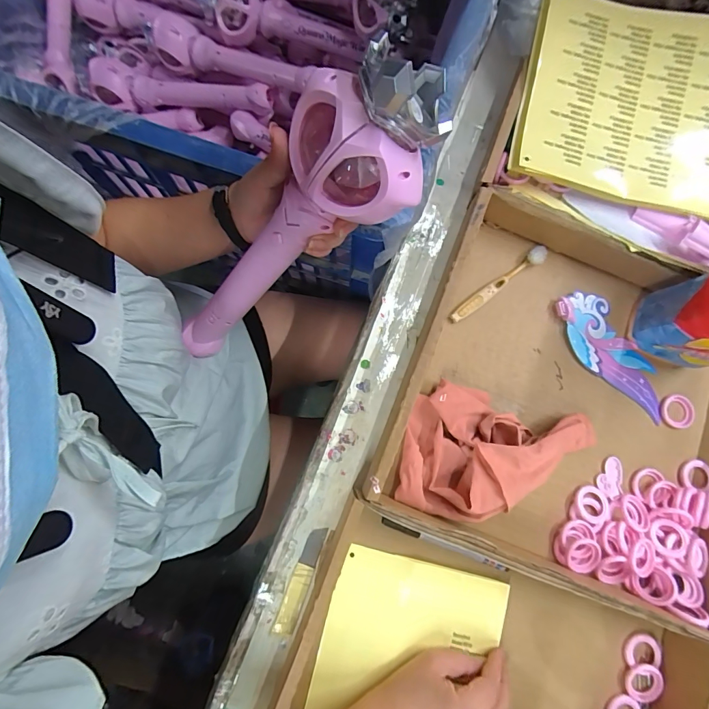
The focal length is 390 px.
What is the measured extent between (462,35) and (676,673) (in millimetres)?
707

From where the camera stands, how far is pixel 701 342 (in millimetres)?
379

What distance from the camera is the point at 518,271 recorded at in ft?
1.476

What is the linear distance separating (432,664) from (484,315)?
1.143 feet

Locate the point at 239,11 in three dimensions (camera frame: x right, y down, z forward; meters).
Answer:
(-0.191, -0.570, 0.647)

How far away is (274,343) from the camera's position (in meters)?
0.558

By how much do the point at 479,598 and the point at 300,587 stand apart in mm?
180

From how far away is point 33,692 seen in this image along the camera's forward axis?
0.185 m

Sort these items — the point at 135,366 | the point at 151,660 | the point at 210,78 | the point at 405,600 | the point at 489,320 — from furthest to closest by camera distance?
the point at 151,660 > the point at 210,78 > the point at 489,320 > the point at 405,600 > the point at 135,366

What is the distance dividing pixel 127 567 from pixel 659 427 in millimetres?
529

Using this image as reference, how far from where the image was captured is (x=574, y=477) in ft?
1.384

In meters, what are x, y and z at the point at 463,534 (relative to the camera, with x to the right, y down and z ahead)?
(0.100, 0.166, 0.358)

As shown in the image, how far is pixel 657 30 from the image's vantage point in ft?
1.406

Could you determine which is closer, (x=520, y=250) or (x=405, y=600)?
(x=405, y=600)

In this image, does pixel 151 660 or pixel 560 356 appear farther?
pixel 151 660

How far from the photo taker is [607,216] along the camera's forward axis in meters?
0.450

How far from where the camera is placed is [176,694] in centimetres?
78.3

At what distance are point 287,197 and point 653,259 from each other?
1.281 feet

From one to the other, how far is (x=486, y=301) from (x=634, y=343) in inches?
7.12

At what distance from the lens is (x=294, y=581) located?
1.270ft

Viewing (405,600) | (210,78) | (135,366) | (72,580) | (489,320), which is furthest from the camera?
(210,78)

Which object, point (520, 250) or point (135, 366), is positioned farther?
point (520, 250)

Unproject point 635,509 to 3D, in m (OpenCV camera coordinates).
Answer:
(0.299, 0.165, 0.414)
